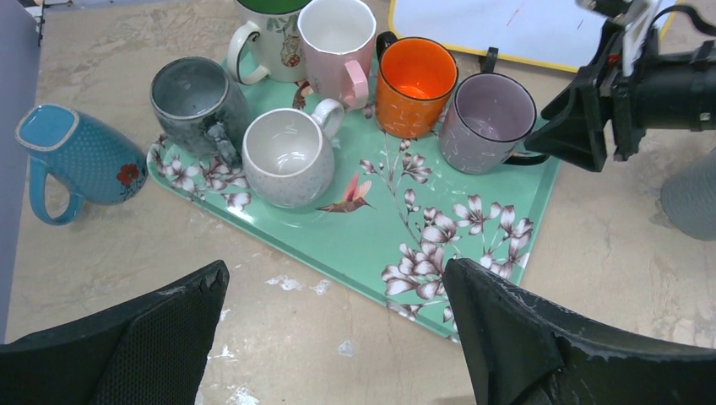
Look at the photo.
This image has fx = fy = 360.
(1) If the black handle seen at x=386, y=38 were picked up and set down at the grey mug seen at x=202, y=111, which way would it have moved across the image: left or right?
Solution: left
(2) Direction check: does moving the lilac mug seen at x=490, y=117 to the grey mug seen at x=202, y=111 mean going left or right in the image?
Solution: left
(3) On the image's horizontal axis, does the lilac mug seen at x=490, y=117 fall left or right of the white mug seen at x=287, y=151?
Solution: right
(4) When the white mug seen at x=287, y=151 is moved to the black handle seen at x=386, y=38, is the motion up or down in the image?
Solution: up
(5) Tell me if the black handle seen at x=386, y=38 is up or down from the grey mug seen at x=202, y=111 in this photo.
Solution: up
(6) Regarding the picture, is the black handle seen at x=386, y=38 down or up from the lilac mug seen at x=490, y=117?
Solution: up
